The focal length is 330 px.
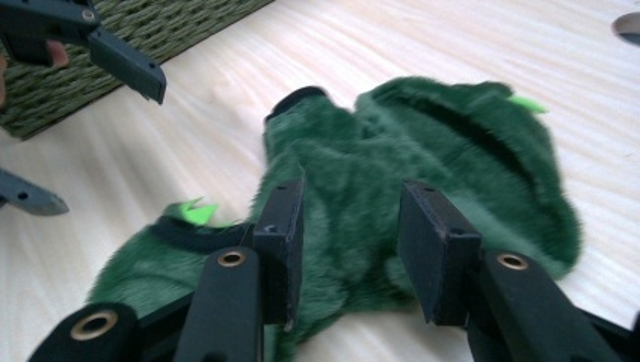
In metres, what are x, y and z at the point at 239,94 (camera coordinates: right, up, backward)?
(-0.067, 0.072, -0.272)

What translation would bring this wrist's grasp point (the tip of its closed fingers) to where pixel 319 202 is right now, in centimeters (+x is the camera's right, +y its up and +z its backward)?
(-0.9, -0.4, -4.3)

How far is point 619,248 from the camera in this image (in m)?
0.17

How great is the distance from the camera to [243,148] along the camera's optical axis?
0.24 m

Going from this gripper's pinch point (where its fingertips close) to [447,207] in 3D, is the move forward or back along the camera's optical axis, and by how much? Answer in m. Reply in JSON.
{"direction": "back", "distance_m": 0.030}

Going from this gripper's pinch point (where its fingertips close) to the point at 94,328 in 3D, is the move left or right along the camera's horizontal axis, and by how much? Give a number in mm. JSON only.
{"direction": "left", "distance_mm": 47}

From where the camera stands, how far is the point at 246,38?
0.32 meters

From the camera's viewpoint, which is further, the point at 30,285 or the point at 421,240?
the point at 30,285

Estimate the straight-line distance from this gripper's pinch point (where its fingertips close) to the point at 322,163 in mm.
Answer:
55

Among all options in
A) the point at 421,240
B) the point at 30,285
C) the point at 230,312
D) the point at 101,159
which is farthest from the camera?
the point at 101,159

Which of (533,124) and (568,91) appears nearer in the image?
(533,124)

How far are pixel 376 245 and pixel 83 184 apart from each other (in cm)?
22.4

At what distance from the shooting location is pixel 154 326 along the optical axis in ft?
0.20

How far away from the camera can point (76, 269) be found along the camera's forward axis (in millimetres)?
203

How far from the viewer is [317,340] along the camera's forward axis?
0.531 feet

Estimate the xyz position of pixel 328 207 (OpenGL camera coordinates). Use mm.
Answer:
(4, -13, -155)

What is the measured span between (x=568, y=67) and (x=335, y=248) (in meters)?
0.23

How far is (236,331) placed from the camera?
0.164ft

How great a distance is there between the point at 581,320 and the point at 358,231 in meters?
0.10

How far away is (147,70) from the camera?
170 mm

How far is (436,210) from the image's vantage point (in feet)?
0.26

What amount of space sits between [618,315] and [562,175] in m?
0.08

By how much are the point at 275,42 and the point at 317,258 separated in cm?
23.2

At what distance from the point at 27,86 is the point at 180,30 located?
0.13 m

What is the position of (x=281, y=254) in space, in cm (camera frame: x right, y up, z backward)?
(-0.8, -1.6, -7.1)

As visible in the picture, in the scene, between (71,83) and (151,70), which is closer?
(151,70)

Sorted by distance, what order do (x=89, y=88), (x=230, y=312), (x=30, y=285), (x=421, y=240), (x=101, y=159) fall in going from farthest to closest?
(x=89, y=88) > (x=101, y=159) > (x=30, y=285) > (x=421, y=240) > (x=230, y=312)
